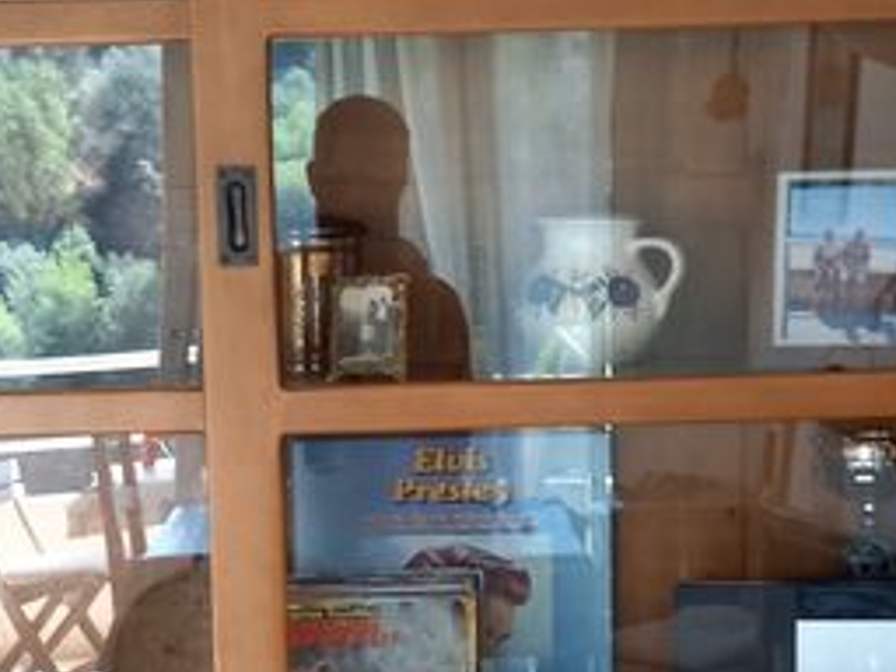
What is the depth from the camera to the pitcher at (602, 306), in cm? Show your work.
Opposite edges: (523, 286), (682, 286)
True size across the line of sight ≈ 14.4 cm
Apparent size = 682 - 523 = 159 px
Focal length ≈ 2530 px
Depth = focal length * true size / apparent size = 2530 * 14.4 / 159 = 229.1 cm
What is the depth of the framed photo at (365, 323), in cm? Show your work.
Opposite edges: (369, 275), (369, 382)
True size across the line of sight ≈ 9.6 cm
Apparent size = 382 - 275 = 107 px
Depth = focal length * true size / apparent size = 2530 * 9.6 / 107 = 227.0 cm
